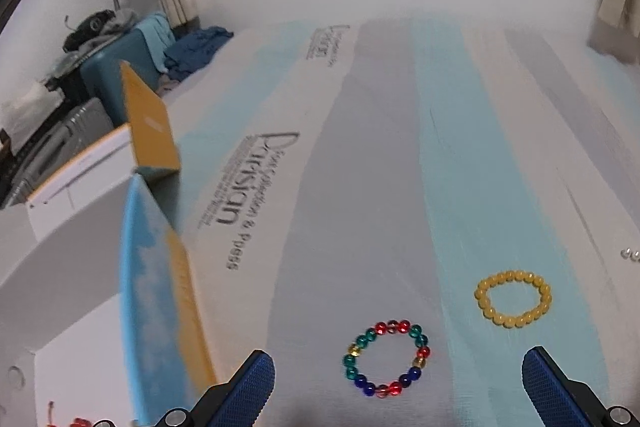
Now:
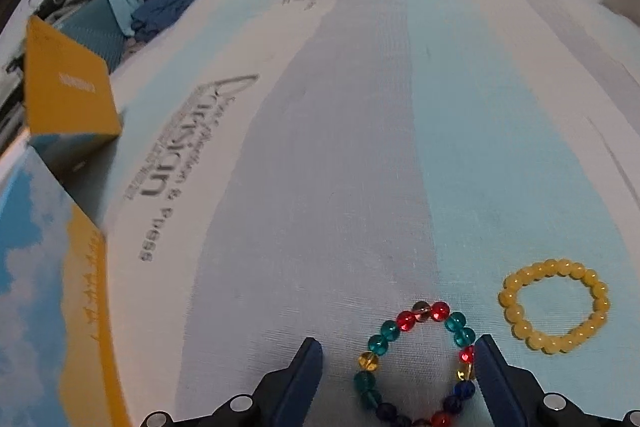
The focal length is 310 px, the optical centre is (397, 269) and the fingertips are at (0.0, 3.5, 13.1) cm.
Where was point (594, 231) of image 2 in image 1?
[545, 251]
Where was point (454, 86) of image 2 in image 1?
[452, 146]
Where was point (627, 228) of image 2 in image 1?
[574, 248]
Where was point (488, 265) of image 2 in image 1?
[469, 274]
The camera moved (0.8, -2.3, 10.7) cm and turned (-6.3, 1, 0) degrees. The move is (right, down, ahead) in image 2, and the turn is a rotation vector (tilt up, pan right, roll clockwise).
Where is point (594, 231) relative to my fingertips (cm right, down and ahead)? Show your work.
Match in image 1: (545, 251)
Lens distortion: too large to triangulate
Depth by eye ≈ 18.7 cm
Right of the camera ≈ 14.0 cm
Down from the camera ≈ -2.7 cm
Offset = (right, down, depth) - fingertips = (14.0, -2.7, 18.7) - (0.0, 3.5, 13.1) = (14.0, -6.2, 5.6) cm
Between the fingers? no
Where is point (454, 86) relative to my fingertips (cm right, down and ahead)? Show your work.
Match in image 1: (452, 146)
Lens distortion: too large to triangulate
Depth by eye ≈ 27.0 cm
Right of the camera ≈ 5.7 cm
Down from the camera ≈ -18.5 cm
Offset = (right, down, depth) - fingertips = (5.7, -18.5, 27.0) - (0.0, 3.5, 13.1) = (5.7, -22.0, 13.9) cm
Between the fingers? no
